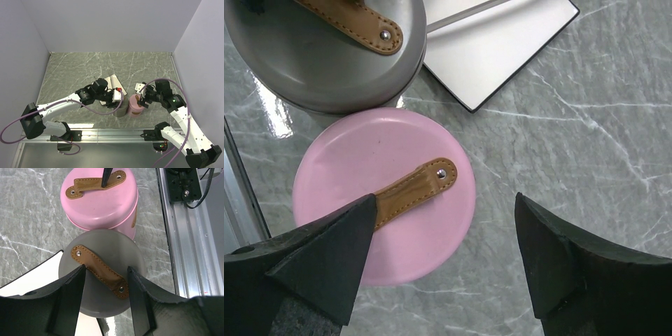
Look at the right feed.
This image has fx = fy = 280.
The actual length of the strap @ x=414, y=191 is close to 2.0 inches.
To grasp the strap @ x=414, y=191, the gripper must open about 0.7 inches.
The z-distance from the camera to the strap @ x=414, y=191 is 6.0 inches.
